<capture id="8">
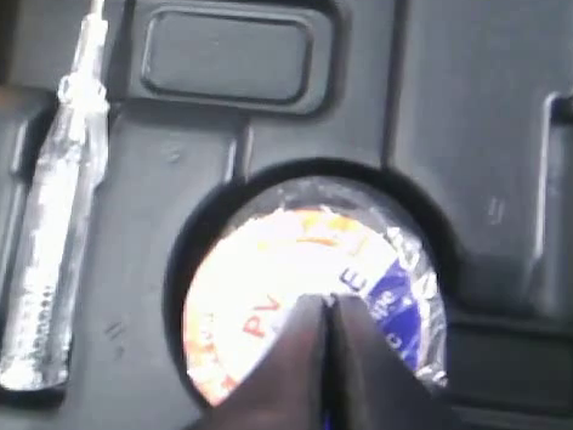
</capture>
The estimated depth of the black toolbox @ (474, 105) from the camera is 134 mm.
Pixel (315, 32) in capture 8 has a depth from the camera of 145 mm.
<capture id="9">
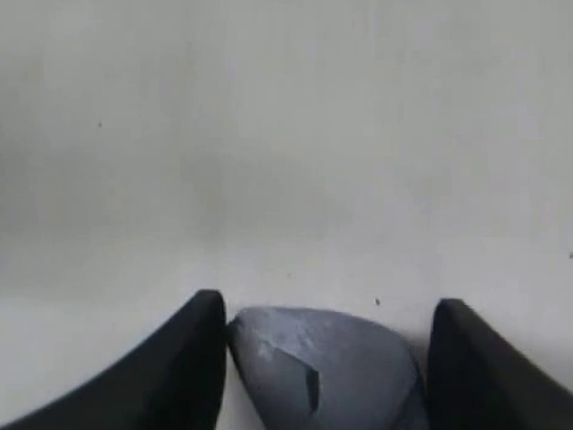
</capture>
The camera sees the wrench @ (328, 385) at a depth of 111 mm.
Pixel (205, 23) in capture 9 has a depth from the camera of 155 mm.
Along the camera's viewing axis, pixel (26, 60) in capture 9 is 164 mm out.
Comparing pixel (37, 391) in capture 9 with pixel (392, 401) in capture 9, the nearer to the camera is pixel (392, 401) in capture 9.
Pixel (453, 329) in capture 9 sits 103 mm from the camera.
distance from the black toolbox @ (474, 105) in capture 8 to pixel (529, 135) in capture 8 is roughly 14 mm
